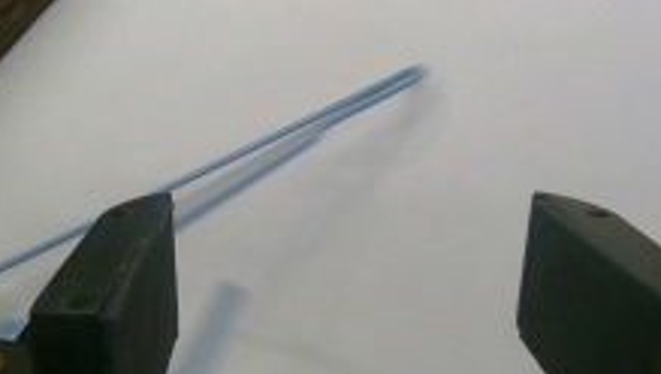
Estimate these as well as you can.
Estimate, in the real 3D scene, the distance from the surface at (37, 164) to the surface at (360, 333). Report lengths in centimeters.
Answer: 21cm
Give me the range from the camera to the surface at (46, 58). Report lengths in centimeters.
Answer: 42cm
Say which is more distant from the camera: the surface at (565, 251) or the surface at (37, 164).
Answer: the surface at (37, 164)
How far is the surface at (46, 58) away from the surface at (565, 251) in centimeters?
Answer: 40cm
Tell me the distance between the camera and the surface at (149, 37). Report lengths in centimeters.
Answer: 41cm
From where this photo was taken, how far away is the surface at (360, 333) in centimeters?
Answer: 25cm
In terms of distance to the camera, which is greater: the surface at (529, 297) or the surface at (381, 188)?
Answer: the surface at (381, 188)
